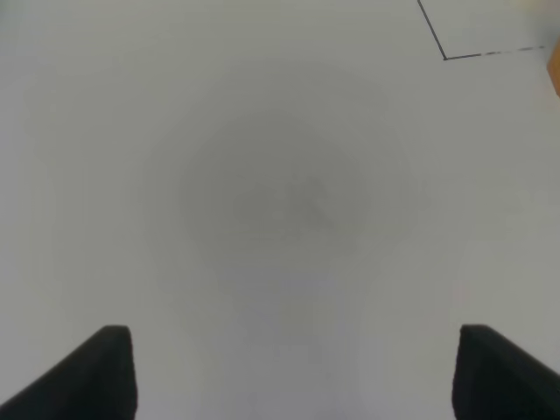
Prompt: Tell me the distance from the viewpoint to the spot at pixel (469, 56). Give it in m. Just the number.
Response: 0.341

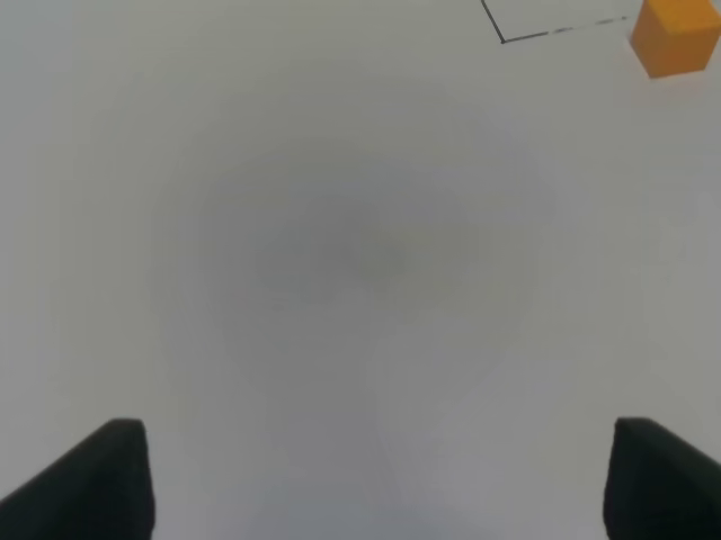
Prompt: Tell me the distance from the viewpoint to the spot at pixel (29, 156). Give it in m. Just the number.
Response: 0.314

